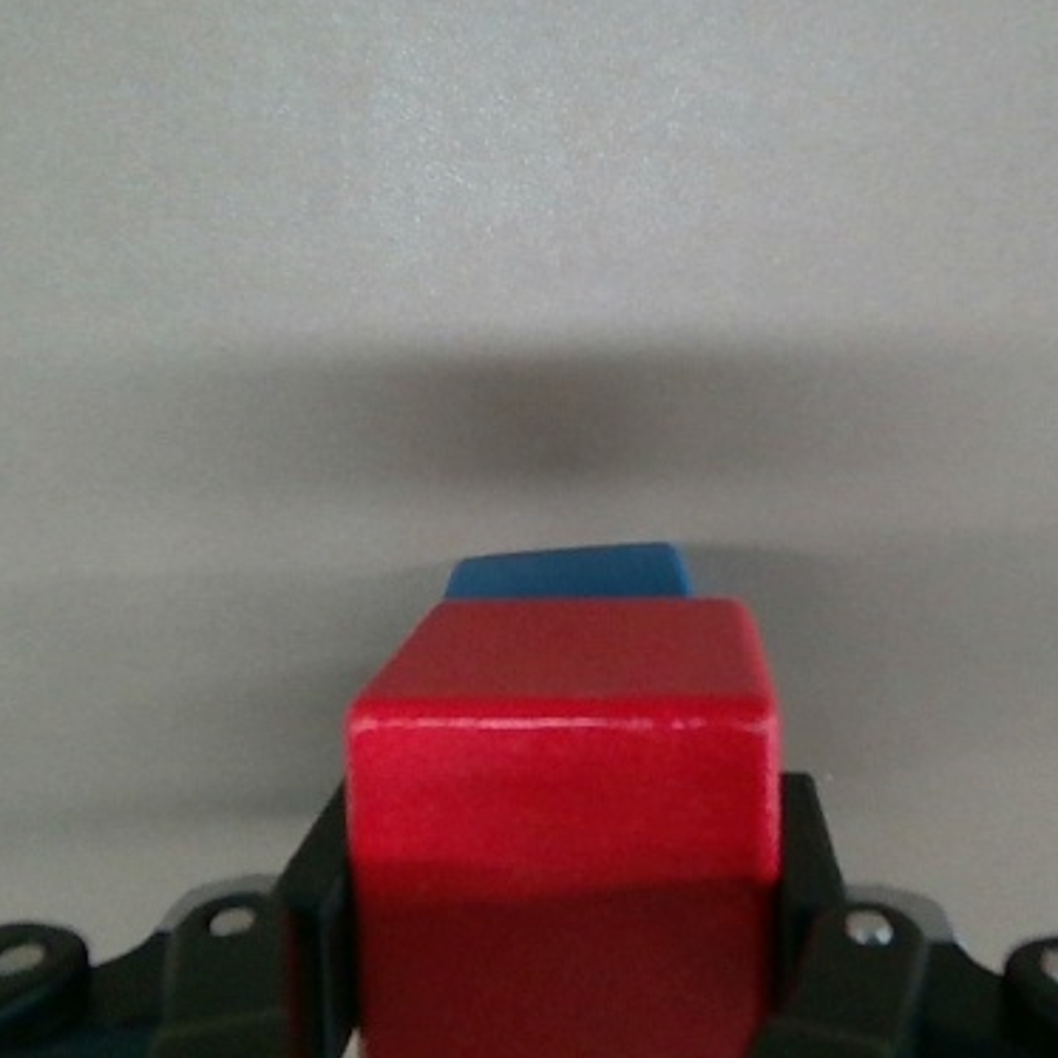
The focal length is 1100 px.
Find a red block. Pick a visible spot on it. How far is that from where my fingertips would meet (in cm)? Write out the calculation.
Where the fingertips would meet: pixel (587, 829), depth ≈ 16.4 cm
Red block: pixel (560, 758), depth ≈ 12.6 cm
Forward = object depth - fingertip depth = 12.6 - 16.4 = -3.8 cm
Right of the fingertips ≈ -0.1 cm
Down from the fingertips ≈ -2.2 cm
Total distance = sqrt(forward^2 + right^2 + down^2) = sqrt((-3.8)^2 + (-0.1)^2 + (-2.2)^2) = 4.4 cm
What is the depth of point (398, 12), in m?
0.22
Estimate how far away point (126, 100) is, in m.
0.22
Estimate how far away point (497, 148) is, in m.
0.23
